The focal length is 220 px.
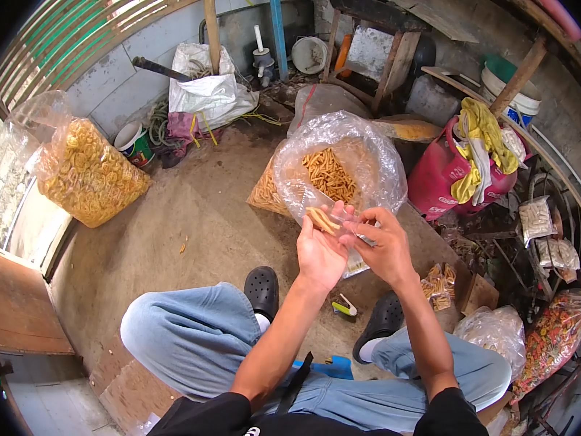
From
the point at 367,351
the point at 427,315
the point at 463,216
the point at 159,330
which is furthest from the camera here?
the point at 463,216

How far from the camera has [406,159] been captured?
83.8cm

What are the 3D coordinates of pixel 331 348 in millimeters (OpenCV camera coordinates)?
(137, 445, 658)

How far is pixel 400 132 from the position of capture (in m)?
0.654

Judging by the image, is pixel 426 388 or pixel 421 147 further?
pixel 421 147

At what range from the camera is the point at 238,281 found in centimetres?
75.2

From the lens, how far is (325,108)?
0.829 metres

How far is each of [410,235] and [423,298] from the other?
1.796 feet

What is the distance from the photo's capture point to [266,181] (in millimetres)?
727

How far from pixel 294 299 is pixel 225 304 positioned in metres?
0.248

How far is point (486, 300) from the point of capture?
0.572 m

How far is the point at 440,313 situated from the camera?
0.662m

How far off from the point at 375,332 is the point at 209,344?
1.678 feet

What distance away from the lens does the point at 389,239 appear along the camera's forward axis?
293 mm

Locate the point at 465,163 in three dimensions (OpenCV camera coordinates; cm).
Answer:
(45.2, -14.8, 43.6)

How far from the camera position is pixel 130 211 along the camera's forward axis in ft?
2.872

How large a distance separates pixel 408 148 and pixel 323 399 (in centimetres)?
93.9

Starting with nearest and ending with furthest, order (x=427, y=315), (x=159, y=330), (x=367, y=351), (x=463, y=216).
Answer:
1. (x=159, y=330)
2. (x=427, y=315)
3. (x=367, y=351)
4. (x=463, y=216)

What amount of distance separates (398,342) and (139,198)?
1.190 meters

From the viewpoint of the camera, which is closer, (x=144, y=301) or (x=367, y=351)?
(x=144, y=301)

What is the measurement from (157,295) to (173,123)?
2.768ft

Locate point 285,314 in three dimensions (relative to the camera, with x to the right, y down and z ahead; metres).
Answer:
(-0.010, 0.152, 0.331)

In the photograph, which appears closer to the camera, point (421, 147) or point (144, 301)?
point (144, 301)
